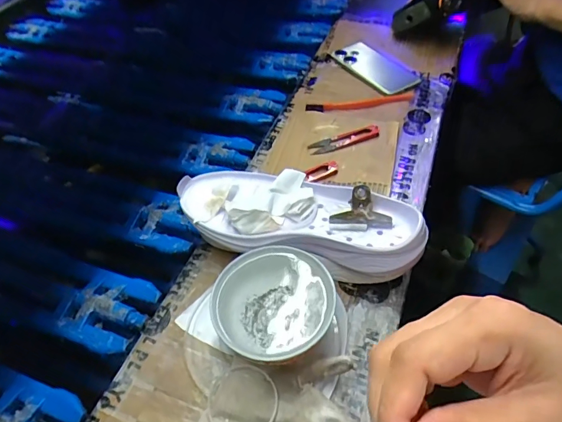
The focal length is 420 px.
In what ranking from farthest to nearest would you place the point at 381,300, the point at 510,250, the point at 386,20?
the point at 510,250 > the point at 386,20 > the point at 381,300

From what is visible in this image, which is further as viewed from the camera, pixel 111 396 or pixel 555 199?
pixel 555 199

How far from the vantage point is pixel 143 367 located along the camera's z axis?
15.76 inches

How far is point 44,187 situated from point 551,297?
132.1 cm

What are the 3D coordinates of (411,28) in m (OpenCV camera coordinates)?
(0.228, -0.320, 0.734)

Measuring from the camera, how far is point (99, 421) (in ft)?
1.211

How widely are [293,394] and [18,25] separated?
1116mm

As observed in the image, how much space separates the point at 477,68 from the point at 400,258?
0.613 meters

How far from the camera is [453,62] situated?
28.10 inches

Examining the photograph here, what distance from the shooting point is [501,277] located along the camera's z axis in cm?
99.5

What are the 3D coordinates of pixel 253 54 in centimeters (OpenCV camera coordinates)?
(-5.7, -32.1, 86.0)

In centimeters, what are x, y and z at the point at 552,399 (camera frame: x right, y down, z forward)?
(10.7, 7.4, 16.7)

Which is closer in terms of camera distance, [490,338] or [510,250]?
[490,338]

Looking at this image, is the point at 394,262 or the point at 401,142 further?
the point at 401,142

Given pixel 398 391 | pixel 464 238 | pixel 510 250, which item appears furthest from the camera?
pixel 510 250

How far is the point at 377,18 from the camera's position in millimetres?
821

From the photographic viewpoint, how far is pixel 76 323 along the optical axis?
476 millimetres

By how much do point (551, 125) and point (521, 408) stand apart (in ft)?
2.384

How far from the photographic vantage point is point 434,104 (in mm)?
646

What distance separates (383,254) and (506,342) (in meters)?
0.222

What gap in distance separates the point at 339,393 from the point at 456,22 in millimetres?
668

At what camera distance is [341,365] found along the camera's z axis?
14.31 inches

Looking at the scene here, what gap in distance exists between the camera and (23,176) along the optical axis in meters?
0.638
